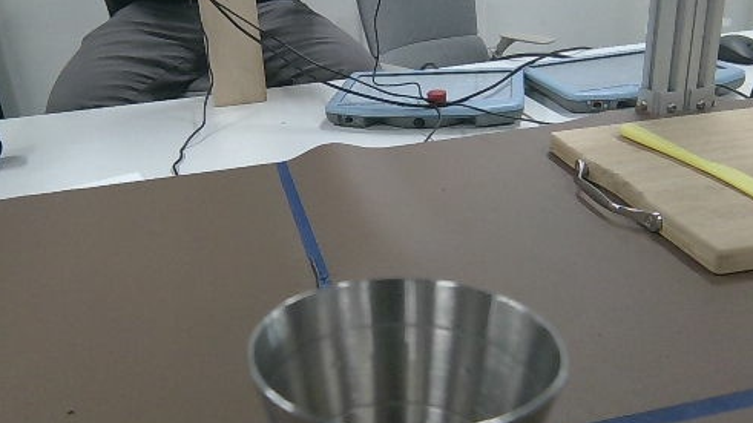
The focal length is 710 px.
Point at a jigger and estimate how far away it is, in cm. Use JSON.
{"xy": [410, 391], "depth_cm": 22.3}
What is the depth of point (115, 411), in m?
0.357
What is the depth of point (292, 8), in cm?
152.7
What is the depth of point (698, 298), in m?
0.411
